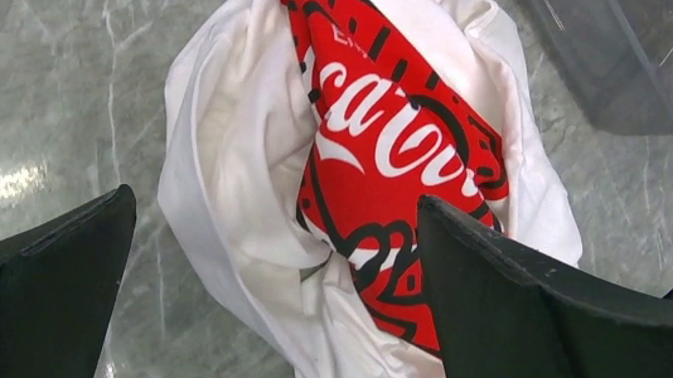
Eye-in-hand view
Input: How far ahead of the fingertips, along the gripper's axis, is the cloth near (246, 126) (inches)? Roughly is fine.
Output: 4 in.
Input: Is the gripper currently to the right of the cloth near (246, 126), so that it must move left?
Output: Yes.
